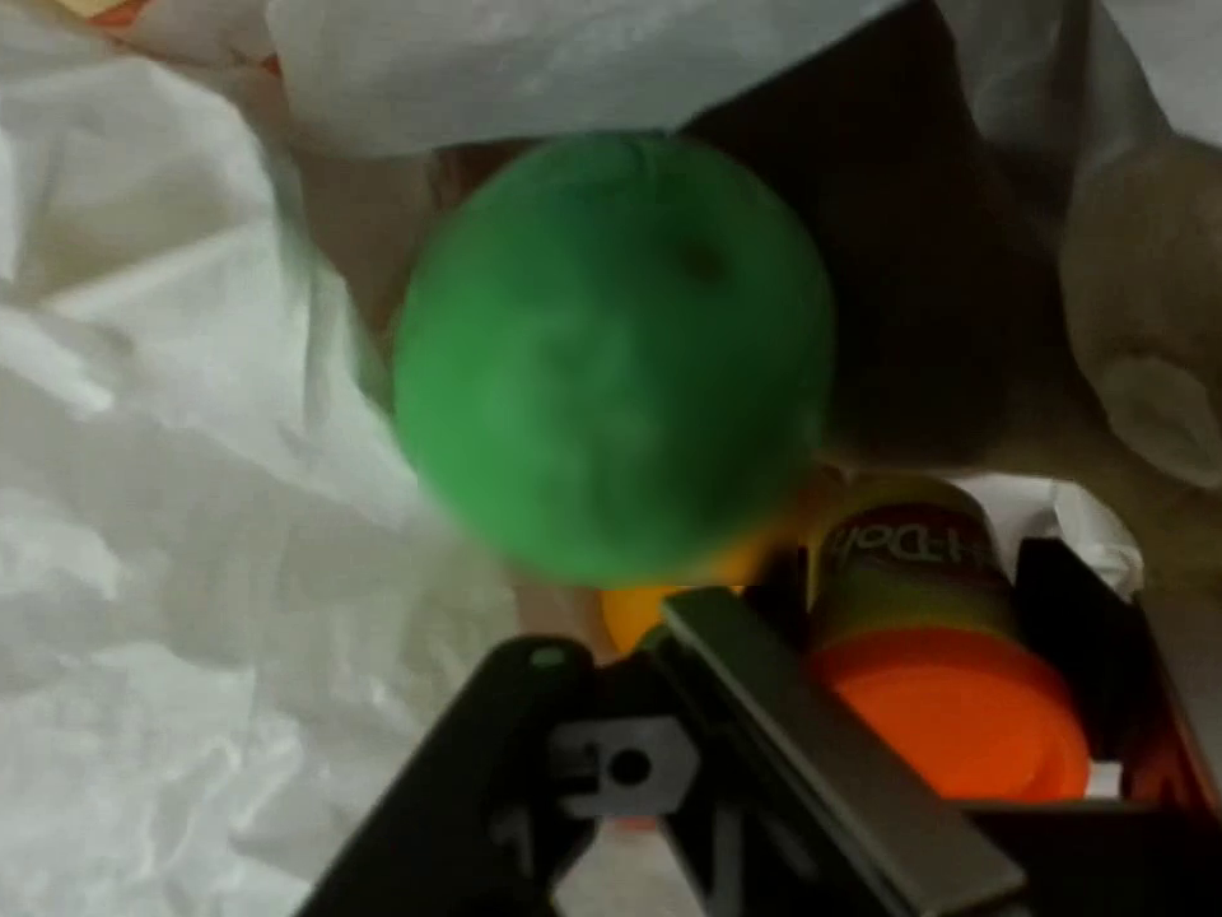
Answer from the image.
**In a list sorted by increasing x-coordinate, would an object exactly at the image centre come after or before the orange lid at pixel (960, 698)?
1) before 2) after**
1

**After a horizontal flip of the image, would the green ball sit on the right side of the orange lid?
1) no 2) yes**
2

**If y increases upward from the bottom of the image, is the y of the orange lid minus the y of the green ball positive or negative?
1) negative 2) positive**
1

